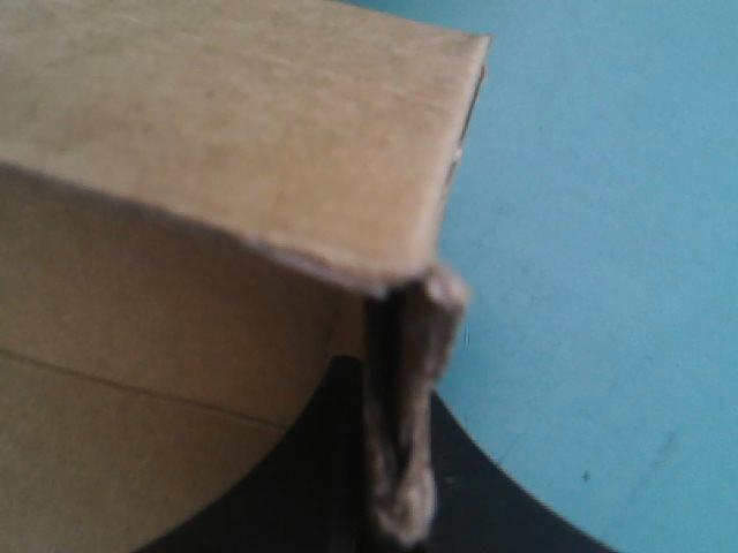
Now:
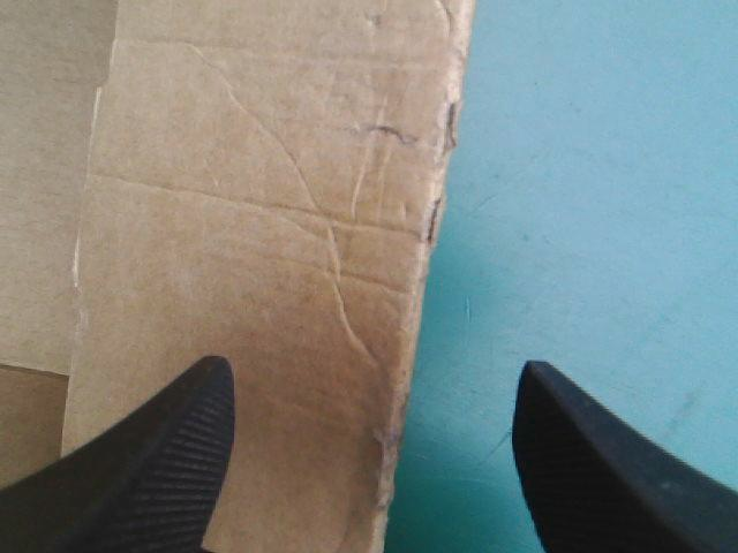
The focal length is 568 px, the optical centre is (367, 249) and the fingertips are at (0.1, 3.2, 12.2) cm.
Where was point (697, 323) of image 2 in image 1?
[678, 364]
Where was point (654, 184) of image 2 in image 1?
[642, 230]
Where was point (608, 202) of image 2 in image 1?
[599, 242]
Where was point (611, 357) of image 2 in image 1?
[598, 391]
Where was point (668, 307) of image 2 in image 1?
[651, 346]
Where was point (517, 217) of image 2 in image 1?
[516, 250]
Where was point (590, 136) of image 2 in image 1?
[586, 180]
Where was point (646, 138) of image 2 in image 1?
[636, 186]
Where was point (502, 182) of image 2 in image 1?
[504, 216]
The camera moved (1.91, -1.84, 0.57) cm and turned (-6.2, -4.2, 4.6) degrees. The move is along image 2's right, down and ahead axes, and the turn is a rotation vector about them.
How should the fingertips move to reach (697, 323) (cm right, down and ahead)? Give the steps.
Match in image 1: (678, 364)
Lens distortion: small
Corrected for the turn = (678, 364) rotated by (6.2, 4.2, -4.6) degrees = (736, 277)
Disparity in y = 277 - 323 = -46 px
Pixels from centre = 277 - 249 = 28 px
Depth = (focal length · move down - pixels from centre · move ahead) / disparity = (568 · (-1.84) - 28 · 0.57) / (-46) = (-1045.12 - 15.96) / (-46) = -1061.08 / (-46) = 23.1 cm
Right of the camera ≈ 13.2 cm
Down from the camera ≈ 3.0 cm
From the fingertips = (right, down, depth) - fingertips = (13.2, 3.0, 23.1) - (0.1, 3.2, 12.2) = (13.1, -0.2, 10.9) cm
Would the fingertips close on that exact spot? no
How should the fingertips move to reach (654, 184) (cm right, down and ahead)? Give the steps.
Match in image 1: (642, 230)
Lens distortion: small
Corrected for the turn = (642, 230) rotated by (6.2, 4.2, -4.6) degrees = (694, 141)
Disparity in y = 141 - 184 = -43 px
Pixels from centre = 141 - 249 = -108 px
Depth = (focal length · move down - pixels from centre · move ahead) / disparity = (568 · (-1.84) - (-108) · 0.57) / (-43) = (-1045.12 - (-61.56)) / (-43) = -983.56 / (-43) = 22.9 cm
Right of the camera = (x - centre x) · depth / focal length = (654 - 367) · 22.9 / 568 = 11.6 cm
Down from the camera = (y - centre y) · depth / focal length = (184 - 249) · 22.9 / 568 = -2.6 cm
From the fingertips = (right, down, depth) - fingertips = (11.6, -2.6, 22.9) - (0.1, 3.2, 12.2) = (11.5, -5.8, 10.7) cm
Would the fingertips close on that exact spot? no
